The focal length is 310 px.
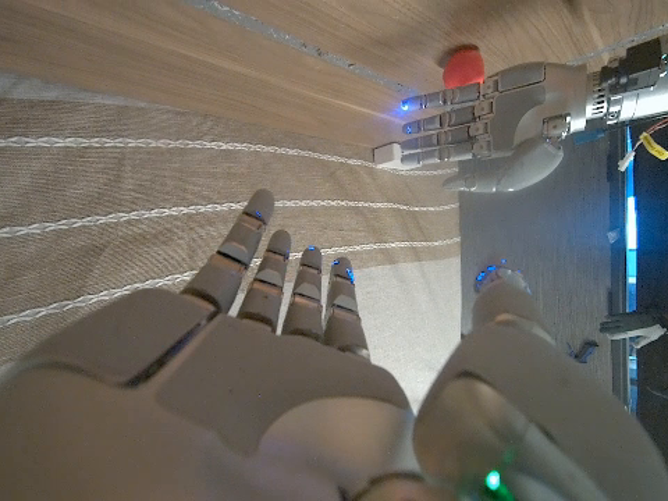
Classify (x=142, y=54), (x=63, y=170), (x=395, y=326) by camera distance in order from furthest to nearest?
(x=395, y=326) > (x=63, y=170) > (x=142, y=54)

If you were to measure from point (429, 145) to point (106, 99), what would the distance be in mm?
467

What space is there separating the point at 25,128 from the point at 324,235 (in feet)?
1.599

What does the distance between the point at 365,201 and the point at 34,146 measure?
58.9cm

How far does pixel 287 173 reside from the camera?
0.643m

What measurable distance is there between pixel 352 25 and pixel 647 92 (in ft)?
1.009

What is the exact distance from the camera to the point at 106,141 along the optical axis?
463mm

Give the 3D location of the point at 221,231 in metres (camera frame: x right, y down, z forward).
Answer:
(-0.202, -0.031, 0.561)

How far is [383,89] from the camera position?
50.1 cm

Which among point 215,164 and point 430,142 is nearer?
point 430,142

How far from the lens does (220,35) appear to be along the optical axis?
35.8 cm

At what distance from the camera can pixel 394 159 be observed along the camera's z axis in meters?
0.768

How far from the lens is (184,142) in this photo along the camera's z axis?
52.9 centimetres

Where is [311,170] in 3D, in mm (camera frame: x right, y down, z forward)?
(-50, -159, 678)

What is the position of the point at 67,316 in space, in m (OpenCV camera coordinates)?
(-0.369, 0.085, 0.427)

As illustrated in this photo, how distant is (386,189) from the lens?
81.4 cm

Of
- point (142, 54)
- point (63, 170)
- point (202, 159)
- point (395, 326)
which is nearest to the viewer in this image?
point (142, 54)

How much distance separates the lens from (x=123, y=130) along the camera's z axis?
0.476 meters

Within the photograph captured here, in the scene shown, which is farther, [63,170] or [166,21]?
[63,170]

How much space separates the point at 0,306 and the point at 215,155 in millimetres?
348

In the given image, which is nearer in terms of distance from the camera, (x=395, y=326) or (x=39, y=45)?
(x=39, y=45)

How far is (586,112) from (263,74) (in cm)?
39.0

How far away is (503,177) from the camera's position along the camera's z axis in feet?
1.249
